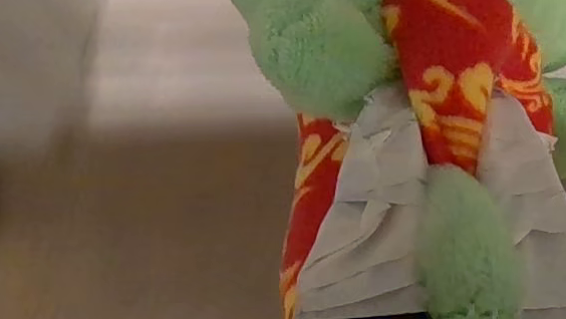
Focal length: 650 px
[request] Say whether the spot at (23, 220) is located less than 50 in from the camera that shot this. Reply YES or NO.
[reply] YES
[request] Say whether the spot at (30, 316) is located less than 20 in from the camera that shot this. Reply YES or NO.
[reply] NO
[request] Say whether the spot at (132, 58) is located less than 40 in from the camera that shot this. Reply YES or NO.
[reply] YES
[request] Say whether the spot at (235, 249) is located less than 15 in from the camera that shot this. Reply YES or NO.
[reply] NO
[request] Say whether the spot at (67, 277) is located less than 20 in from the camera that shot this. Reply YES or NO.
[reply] NO
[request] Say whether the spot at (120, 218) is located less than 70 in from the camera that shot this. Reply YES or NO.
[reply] YES
